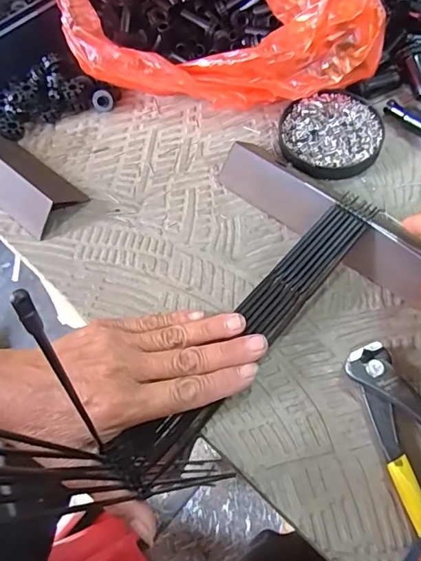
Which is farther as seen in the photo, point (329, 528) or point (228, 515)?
point (228, 515)

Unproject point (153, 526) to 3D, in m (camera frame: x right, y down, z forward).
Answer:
(-0.031, 0.135, 0.285)

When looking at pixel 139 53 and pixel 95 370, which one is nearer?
pixel 95 370

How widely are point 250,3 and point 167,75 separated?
11.4 cm

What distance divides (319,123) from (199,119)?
106mm

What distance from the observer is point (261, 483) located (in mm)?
281

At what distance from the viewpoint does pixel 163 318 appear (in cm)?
31.9

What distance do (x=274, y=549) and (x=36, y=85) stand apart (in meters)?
0.481

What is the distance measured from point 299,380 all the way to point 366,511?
0.077m

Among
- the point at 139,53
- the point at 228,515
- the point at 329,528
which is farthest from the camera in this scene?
the point at 228,515

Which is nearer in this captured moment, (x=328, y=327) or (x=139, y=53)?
(x=328, y=327)

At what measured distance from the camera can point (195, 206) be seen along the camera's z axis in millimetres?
369

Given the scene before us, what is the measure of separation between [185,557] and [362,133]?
35.81 inches

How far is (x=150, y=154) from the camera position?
1.301 ft

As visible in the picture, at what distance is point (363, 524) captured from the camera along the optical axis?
0.267 meters

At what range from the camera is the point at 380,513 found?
26.8 centimetres

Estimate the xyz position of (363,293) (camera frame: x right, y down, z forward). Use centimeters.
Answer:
(10.6, 0.7, 32.3)

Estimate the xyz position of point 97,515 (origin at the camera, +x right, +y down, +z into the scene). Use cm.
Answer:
(-21.4, 44.7, 99.5)

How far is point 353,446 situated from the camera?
283mm

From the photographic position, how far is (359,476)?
277mm

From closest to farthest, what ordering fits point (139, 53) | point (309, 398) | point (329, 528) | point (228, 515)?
point (329, 528) < point (309, 398) < point (139, 53) < point (228, 515)

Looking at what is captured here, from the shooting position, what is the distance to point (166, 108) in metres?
0.421

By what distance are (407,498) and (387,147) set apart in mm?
255
